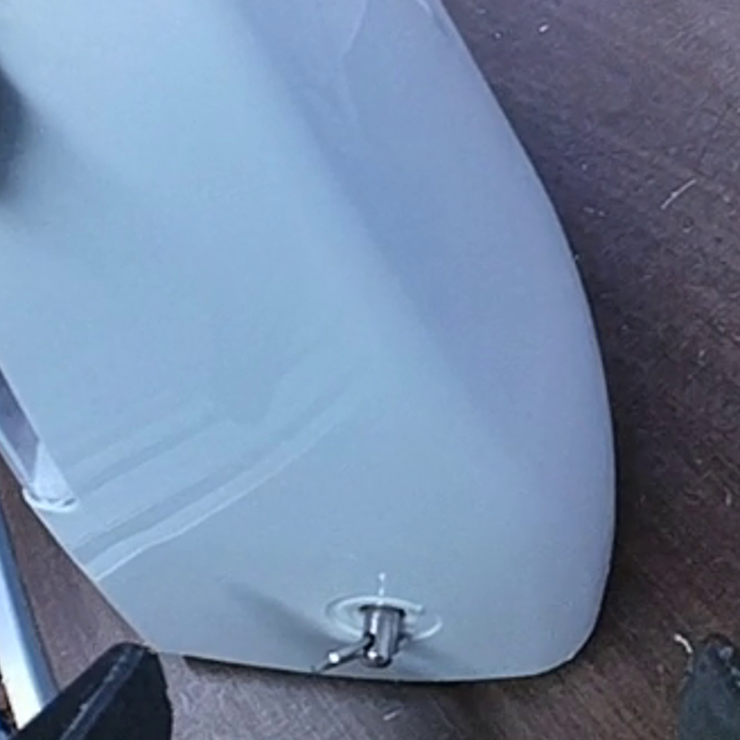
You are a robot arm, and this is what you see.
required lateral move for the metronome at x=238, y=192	Left
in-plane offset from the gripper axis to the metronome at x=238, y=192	19 mm left and 64 mm up
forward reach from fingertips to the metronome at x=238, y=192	1 centimeter
